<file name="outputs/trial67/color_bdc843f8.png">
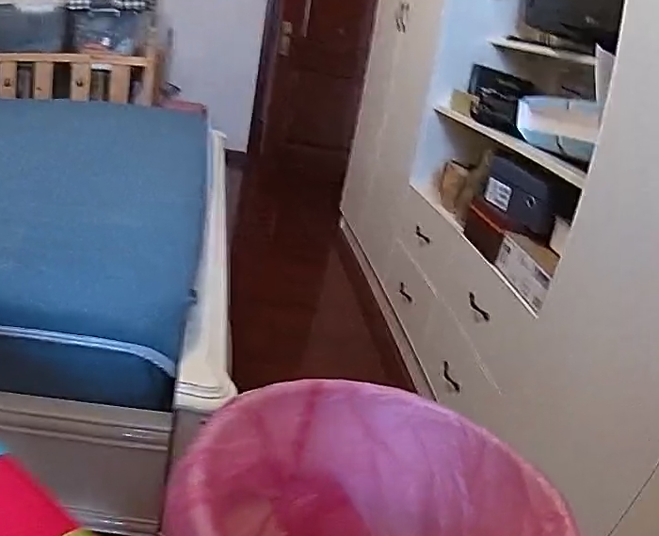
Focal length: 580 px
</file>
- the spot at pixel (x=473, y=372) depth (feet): 5
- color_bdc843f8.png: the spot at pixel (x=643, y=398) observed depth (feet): 3
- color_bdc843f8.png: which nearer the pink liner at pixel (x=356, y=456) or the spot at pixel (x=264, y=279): pink liner at pixel (x=356, y=456)
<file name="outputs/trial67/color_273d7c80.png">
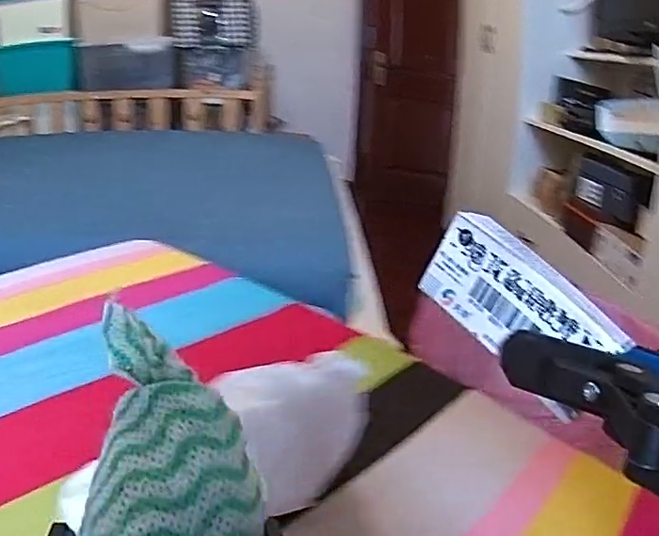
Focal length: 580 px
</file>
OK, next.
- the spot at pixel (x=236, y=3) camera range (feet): 10
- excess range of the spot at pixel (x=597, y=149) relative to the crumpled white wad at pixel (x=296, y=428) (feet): 5
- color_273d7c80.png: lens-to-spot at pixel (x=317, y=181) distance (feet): 5
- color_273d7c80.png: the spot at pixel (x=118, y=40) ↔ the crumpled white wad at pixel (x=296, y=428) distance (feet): 11
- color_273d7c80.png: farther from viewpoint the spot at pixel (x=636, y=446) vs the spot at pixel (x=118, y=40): spot at pixel (x=118, y=40)
